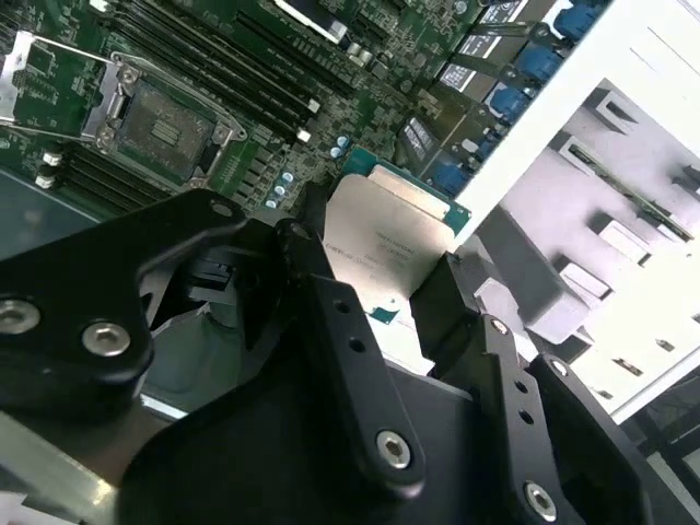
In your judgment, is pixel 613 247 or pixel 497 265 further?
pixel 613 247

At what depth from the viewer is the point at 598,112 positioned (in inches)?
11.81

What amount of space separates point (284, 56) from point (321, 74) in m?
0.027

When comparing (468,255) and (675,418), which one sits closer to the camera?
(468,255)

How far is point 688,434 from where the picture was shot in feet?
4.579

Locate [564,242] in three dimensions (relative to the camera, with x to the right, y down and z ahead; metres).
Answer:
(0.187, -0.016, 0.372)

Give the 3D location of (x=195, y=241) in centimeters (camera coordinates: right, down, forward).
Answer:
(-3.2, -0.4, 9.0)

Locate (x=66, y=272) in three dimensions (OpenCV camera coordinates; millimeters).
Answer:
(-44, 2, 67)

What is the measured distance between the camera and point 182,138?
0.318 m

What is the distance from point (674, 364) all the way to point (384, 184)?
47.2 centimetres

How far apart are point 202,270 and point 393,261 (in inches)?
2.63

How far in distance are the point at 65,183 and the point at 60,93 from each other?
0.218ft

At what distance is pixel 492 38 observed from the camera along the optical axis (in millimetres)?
294

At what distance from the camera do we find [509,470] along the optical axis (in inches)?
2.72

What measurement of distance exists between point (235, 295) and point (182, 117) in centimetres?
25.1

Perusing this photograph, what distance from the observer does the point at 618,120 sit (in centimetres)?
30.3

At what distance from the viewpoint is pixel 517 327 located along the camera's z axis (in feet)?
1.360

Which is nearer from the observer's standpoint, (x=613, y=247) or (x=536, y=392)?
(x=536, y=392)

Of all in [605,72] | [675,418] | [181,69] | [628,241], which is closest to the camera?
[605,72]

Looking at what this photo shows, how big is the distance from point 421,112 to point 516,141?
3.42 inches

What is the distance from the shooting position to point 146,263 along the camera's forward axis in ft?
0.253

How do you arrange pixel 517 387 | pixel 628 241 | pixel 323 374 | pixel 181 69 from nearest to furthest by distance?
pixel 323 374 → pixel 517 387 → pixel 181 69 → pixel 628 241

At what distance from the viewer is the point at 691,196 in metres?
0.341
